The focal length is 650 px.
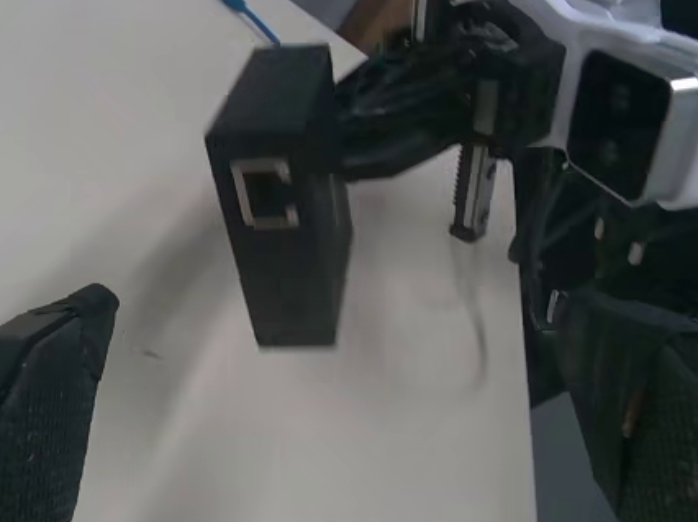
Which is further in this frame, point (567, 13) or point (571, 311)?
point (567, 13)

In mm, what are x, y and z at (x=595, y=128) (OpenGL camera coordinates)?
(74, 40, -203)

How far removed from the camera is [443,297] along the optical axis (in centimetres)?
36.6

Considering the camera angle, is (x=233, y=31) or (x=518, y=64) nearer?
(x=518, y=64)

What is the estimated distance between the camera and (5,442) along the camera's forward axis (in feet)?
0.20

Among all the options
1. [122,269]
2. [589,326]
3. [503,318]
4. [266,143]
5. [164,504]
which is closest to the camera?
[589,326]

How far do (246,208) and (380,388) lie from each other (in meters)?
0.15

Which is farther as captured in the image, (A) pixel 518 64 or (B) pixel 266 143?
(A) pixel 518 64

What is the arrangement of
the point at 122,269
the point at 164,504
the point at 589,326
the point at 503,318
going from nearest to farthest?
the point at 589,326 → the point at 164,504 → the point at 122,269 → the point at 503,318

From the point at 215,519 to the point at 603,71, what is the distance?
171 mm

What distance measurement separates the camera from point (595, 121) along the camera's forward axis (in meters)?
0.20

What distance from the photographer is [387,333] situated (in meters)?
0.31

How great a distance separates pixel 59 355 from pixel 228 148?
66 millimetres

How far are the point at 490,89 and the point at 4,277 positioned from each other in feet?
0.54

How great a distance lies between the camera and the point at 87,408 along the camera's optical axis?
0.09 meters

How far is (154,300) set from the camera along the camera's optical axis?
225 mm

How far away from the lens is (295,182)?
13.6 centimetres

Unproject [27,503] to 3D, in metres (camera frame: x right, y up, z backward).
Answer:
(-0.035, -0.027, -0.067)

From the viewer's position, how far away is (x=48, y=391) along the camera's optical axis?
0.07m

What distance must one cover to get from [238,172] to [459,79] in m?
0.10

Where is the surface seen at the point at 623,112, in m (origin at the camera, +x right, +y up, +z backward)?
(0.078, 0.043, -0.193)

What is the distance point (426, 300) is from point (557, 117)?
156 millimetres

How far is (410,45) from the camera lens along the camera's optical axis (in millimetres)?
225
